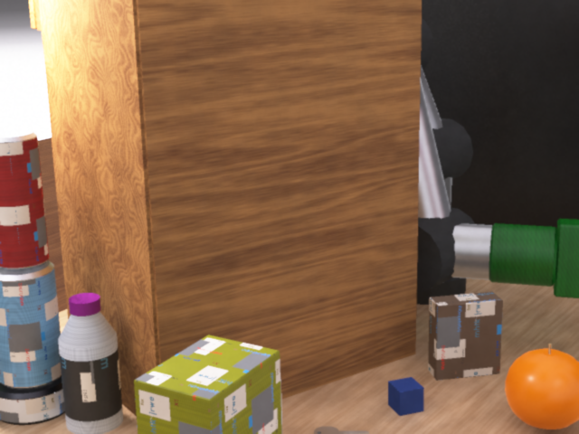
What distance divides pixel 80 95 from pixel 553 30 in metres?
0.779

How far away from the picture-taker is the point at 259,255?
0.936m

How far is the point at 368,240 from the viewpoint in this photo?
3.331 ft

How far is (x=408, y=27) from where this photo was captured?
0.983 metres

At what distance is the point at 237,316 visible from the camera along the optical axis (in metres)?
0.937

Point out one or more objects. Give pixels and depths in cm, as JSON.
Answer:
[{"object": "bottle", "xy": [90, 368], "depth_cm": 90.9}, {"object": "can", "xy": [29, 328], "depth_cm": 92.9}]

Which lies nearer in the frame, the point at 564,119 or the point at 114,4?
the point at 114,4

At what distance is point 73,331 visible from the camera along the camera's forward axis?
90.8cm

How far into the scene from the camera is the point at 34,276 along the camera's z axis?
92.1 cm

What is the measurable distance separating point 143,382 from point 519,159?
3.091ft

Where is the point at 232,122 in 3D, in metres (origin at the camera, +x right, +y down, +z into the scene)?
(-0.053, -0.089, 0.885)

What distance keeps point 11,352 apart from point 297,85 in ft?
1.267

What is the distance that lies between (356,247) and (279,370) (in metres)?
0.283

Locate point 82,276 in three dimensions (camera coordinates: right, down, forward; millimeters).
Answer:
(-224, 64, 1020)

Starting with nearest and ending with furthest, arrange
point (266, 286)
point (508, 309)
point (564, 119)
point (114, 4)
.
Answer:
point (114, 4)
point (266, 286)
point (508, 309)
point (564, 119)

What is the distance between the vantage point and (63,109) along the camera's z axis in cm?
98.1

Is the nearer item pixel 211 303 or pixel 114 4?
pixel 114 4

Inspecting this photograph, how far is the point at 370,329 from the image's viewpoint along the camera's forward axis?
104.5 cm
